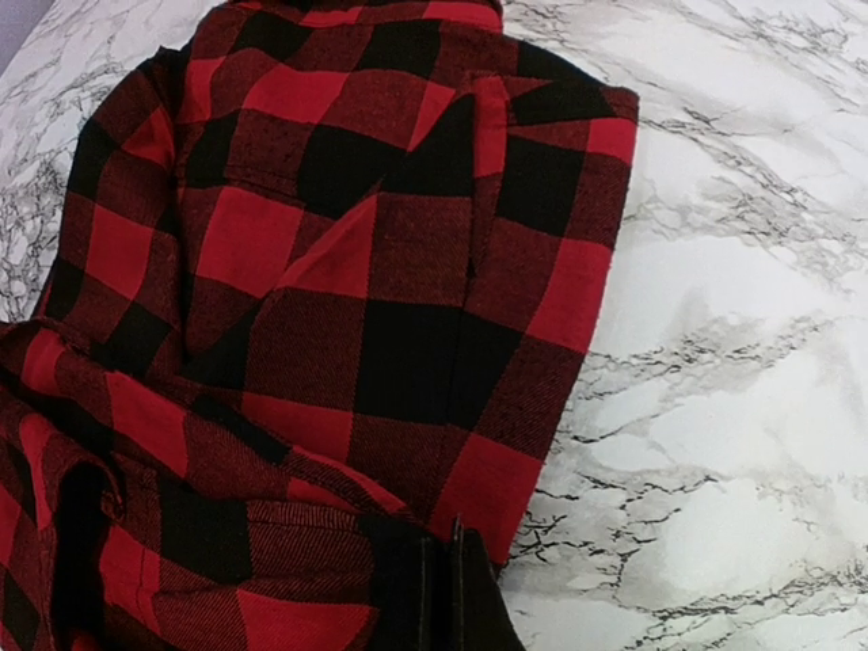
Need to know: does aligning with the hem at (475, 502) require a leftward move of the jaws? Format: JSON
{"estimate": false}
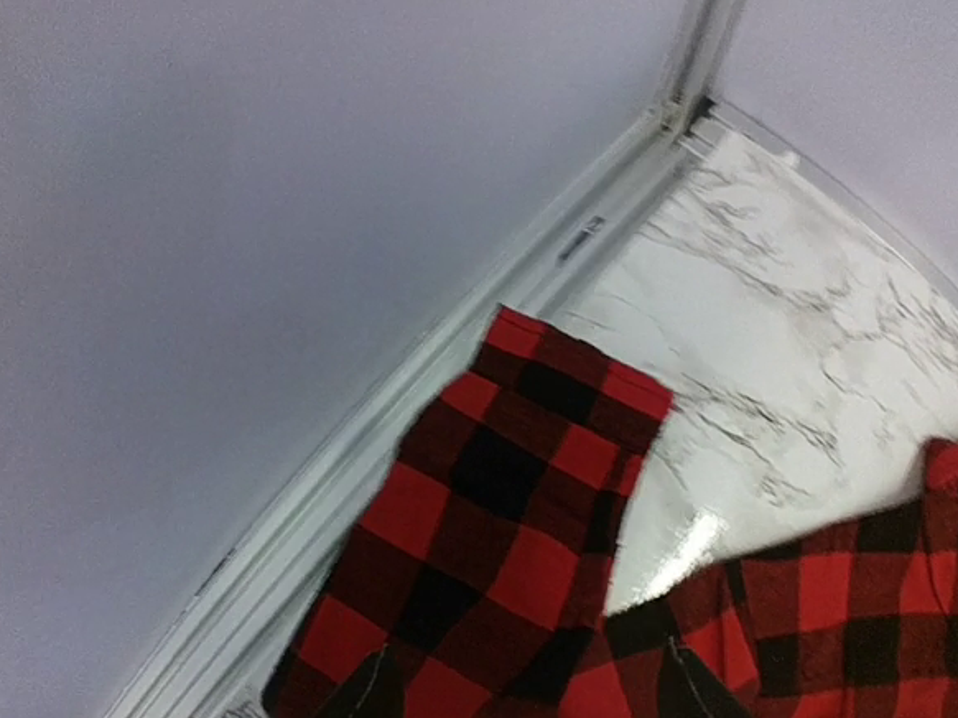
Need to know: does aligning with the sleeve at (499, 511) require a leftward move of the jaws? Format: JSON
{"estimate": true}
